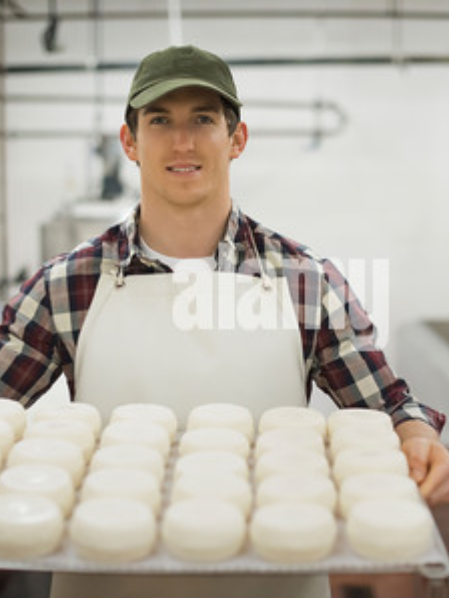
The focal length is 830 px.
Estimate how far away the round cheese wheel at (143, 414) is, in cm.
131.6
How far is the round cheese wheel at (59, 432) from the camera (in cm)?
124.8
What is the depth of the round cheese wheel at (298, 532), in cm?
99.9
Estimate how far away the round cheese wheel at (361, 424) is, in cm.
131.8
